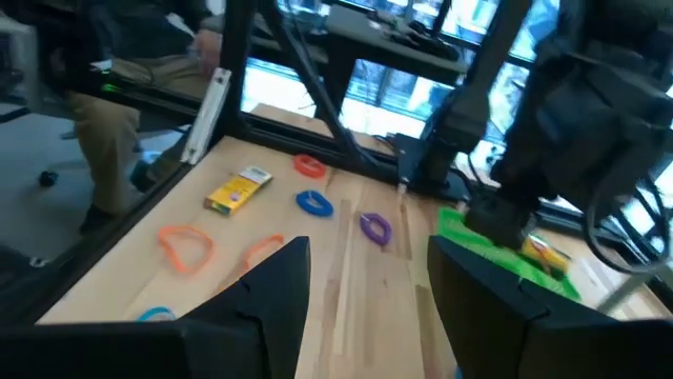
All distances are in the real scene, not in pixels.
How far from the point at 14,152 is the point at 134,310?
1913mm

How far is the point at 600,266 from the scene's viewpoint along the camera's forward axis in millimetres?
552

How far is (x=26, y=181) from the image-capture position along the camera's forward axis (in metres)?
1.460

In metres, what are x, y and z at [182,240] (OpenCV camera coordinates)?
(-0.171, 0.055, 0.361)

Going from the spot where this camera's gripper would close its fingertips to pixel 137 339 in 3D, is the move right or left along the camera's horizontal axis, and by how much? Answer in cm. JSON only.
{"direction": "left", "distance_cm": 3.1}

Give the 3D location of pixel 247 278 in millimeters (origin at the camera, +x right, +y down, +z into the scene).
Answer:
(-21, 19, 74)

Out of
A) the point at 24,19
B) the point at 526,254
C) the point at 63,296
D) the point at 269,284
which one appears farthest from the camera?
the point at 24,19

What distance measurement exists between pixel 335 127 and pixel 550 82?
0.341 m

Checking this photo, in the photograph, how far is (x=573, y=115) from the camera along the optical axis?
0.228m

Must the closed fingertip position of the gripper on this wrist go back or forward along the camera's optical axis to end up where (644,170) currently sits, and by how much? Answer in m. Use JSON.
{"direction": "forward", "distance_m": 0.107}

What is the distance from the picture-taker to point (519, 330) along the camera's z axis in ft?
0.199

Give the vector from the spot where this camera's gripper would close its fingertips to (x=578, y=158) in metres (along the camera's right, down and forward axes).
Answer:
(0.146, -0.039, 0.115)

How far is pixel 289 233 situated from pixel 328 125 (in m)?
0.215

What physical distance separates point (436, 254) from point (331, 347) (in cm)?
24.6

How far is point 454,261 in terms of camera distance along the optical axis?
0.085 meters

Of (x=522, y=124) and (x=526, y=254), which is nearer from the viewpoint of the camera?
(x=522, y=124)

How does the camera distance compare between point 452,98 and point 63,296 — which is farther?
point 452,98

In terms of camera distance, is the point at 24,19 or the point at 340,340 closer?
the point at 340,340

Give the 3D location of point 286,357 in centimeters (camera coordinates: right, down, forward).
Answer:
(-1.3, 3.7, 7.5)

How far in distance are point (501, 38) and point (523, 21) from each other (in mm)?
32

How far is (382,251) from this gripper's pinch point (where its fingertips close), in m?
0.336

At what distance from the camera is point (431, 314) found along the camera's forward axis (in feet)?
1.219

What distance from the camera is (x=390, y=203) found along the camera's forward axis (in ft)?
1.767

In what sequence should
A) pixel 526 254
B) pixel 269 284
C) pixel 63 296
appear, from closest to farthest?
pixel 269 284 < pixel 63 296 < pixel 526 254

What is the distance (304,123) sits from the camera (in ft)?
2.300

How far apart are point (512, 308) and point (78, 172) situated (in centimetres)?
199.1

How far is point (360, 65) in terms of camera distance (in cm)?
100.5
